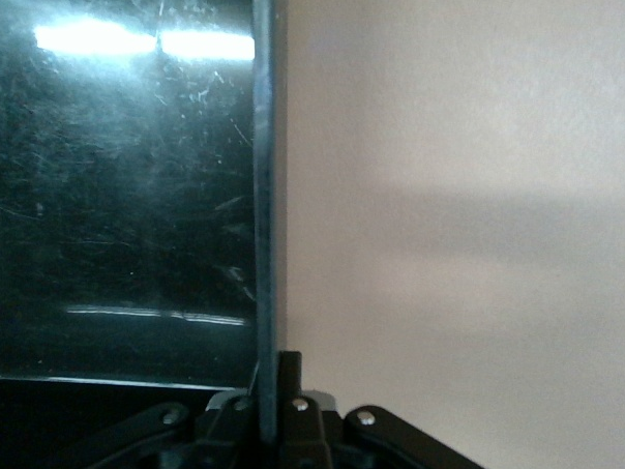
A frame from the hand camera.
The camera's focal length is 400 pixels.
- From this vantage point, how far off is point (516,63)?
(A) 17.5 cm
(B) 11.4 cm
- A
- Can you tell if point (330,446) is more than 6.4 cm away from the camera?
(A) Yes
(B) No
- A
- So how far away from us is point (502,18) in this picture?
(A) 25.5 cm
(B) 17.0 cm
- B
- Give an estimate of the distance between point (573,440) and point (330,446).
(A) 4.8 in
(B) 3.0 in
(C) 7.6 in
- C
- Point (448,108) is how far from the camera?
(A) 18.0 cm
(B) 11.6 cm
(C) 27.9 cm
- A
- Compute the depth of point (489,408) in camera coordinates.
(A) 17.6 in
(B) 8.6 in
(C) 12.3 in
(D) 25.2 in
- B
